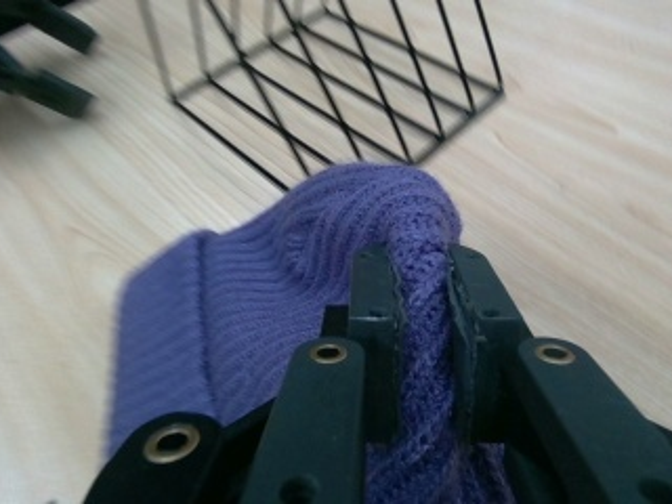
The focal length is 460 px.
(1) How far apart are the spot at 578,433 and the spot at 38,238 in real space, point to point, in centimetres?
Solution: about 32.3 cm
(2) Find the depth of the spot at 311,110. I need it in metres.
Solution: about 0.327 m
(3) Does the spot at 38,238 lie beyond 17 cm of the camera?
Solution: yes
